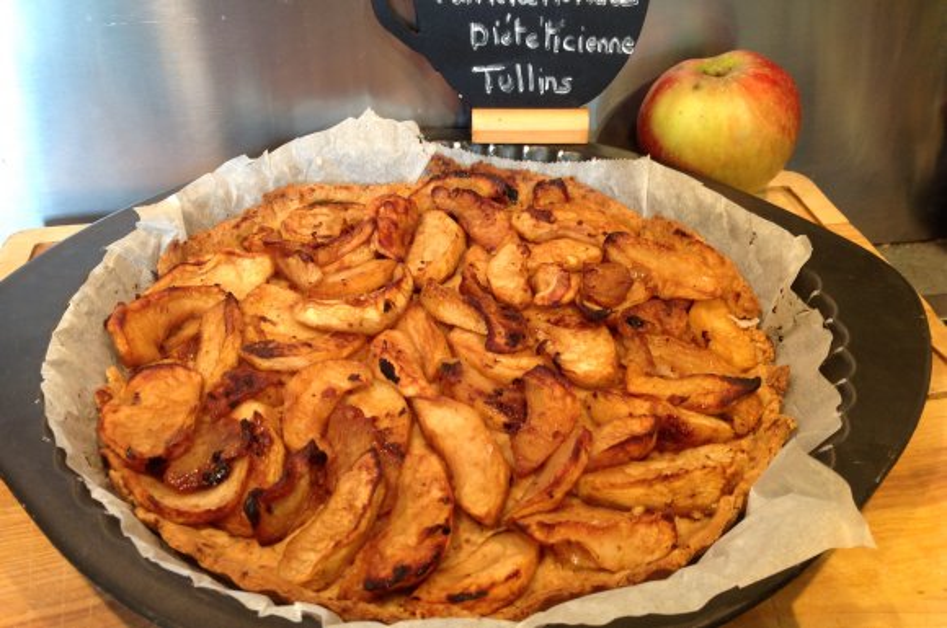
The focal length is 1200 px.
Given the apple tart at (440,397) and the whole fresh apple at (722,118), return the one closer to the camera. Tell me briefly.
The apple tart is closest.
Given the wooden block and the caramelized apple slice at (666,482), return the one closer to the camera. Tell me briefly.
The caramelized apple slice is closest.
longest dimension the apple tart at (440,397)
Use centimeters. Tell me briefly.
26.0 centimetres or so.
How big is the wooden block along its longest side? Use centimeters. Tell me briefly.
I'd guess 5.7 centimetres.
